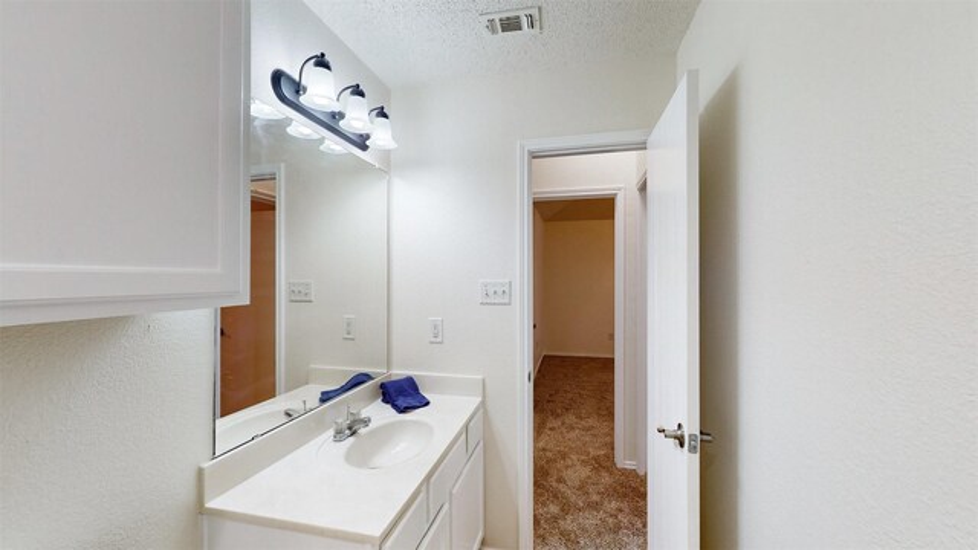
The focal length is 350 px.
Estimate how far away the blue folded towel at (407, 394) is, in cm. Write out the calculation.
Opposite edges: (382, 401), (420, 389)
Actual span: about 18.5 cm
Span in pixels = sqrt((420 - 382)^2 + (401 - 389)^2) = 40 px
Depth = focal length * actual span / span in pixels = 350 * 18.5 / 40 = 161.9 cm
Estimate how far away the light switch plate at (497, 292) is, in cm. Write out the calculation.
Opposite edges: (479, 292), (511, 292)
Actual span: about 15.5 cm
Span in pixels = 511 - 479 = 32 px
Depth = focal length * actual span / span in pixels = 350 * 15.5 / 32 = 169.5 cm
